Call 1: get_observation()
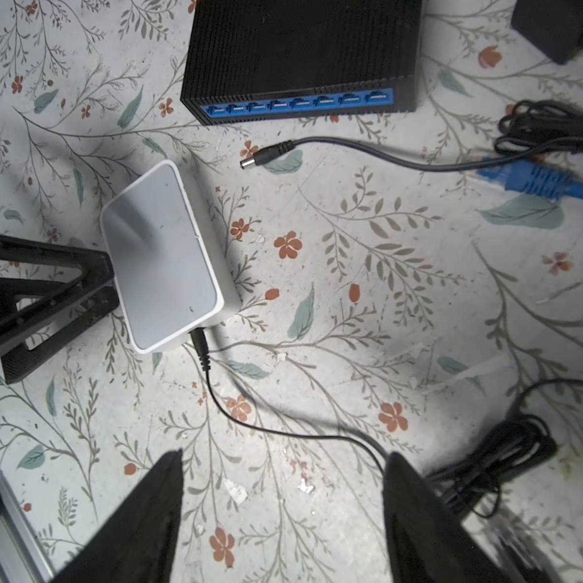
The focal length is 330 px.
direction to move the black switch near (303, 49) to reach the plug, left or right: left
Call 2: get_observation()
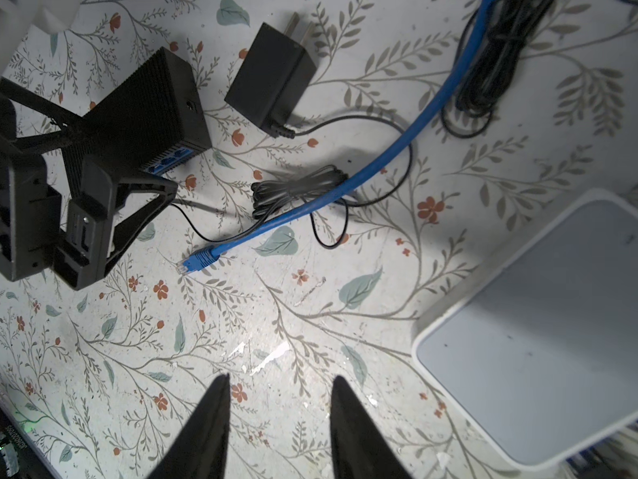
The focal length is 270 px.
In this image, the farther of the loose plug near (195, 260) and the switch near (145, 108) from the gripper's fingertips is the switch.
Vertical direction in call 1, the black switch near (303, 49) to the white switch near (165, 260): down.
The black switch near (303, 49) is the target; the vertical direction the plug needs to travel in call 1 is up.
